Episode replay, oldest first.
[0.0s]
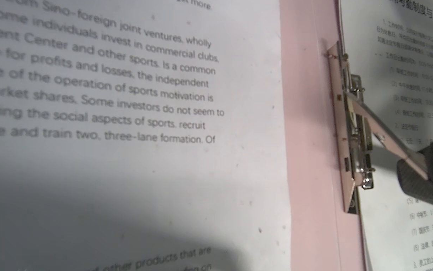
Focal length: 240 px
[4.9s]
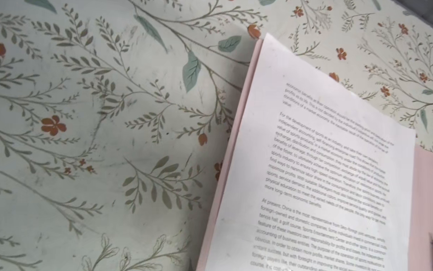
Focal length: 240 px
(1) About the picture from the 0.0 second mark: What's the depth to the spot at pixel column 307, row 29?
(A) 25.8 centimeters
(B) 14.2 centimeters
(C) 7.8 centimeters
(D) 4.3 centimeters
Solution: (B)
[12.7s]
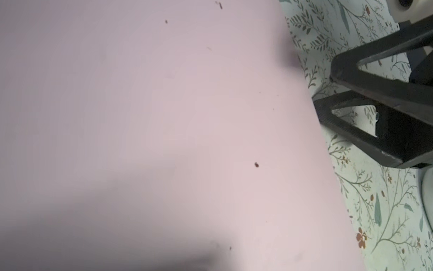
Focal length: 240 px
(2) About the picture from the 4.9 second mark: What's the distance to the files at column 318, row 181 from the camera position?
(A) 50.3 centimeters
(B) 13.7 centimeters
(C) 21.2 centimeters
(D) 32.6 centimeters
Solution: (C)
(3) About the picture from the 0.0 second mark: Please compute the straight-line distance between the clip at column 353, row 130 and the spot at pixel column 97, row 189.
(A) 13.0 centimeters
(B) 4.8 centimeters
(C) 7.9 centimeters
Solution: (A)
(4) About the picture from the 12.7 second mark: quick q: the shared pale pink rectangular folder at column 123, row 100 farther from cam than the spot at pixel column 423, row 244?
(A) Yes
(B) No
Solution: (B)
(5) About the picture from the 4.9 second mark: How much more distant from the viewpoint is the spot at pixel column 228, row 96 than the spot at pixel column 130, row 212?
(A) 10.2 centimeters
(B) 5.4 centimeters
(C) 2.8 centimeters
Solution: (B)
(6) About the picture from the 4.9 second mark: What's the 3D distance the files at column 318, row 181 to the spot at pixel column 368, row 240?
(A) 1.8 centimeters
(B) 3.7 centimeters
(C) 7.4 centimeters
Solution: (C)
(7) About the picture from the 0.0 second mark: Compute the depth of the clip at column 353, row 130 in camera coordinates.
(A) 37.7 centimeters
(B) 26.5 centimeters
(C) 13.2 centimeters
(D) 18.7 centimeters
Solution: (C)
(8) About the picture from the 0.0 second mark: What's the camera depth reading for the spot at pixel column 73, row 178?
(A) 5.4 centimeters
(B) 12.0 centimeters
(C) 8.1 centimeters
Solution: (C)
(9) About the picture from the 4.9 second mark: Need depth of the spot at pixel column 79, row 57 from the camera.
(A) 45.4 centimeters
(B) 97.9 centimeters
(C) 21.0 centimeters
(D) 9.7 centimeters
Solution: (C)
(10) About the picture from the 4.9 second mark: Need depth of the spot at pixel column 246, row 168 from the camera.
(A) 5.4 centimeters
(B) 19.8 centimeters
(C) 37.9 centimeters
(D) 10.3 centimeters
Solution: (B)
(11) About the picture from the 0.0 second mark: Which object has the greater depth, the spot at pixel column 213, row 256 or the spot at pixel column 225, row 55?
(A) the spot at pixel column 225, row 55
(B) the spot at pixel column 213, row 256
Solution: (A)
